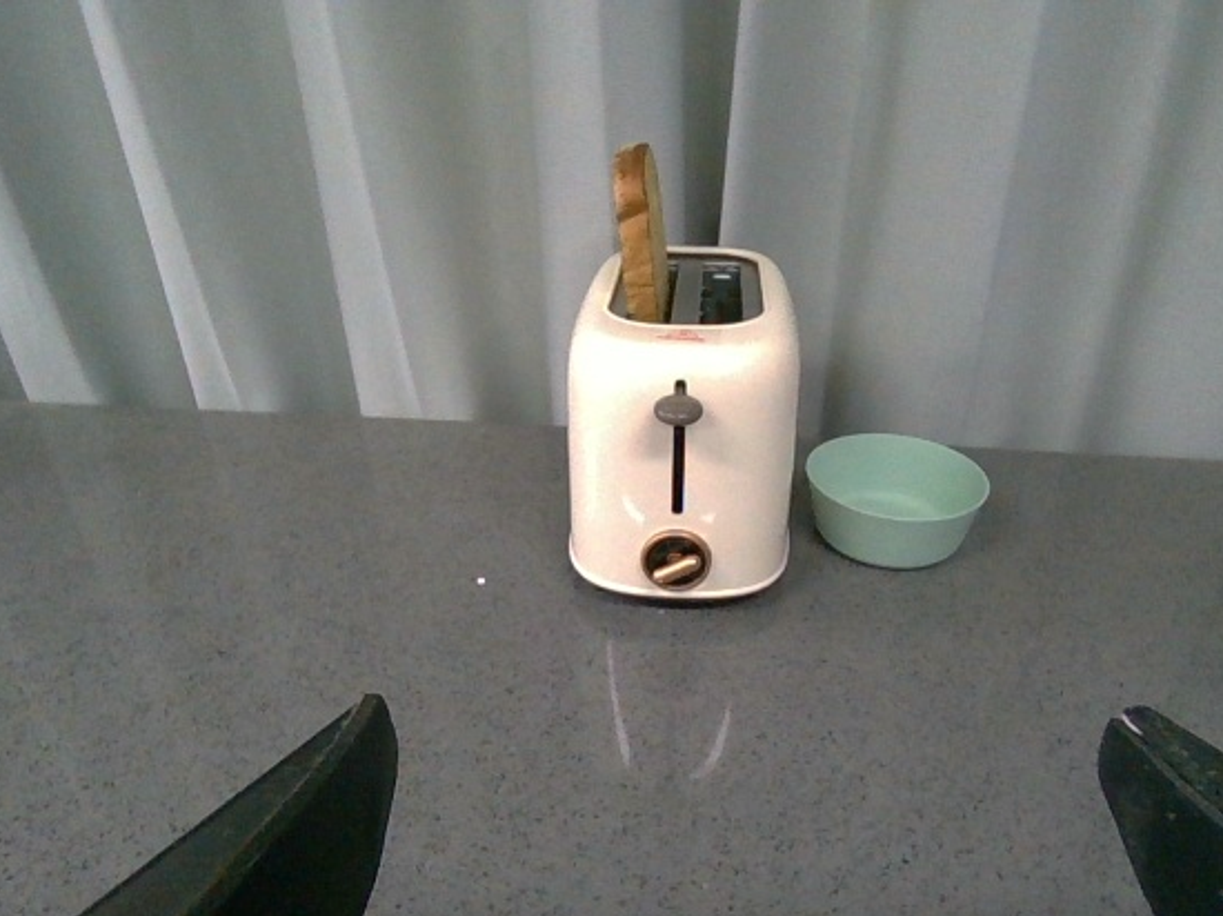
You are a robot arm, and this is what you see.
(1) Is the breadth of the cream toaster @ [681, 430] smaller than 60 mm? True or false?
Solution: False.
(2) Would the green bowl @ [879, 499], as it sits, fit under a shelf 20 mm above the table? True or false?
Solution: False.
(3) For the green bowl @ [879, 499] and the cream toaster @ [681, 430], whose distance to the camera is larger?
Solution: The green bowl.
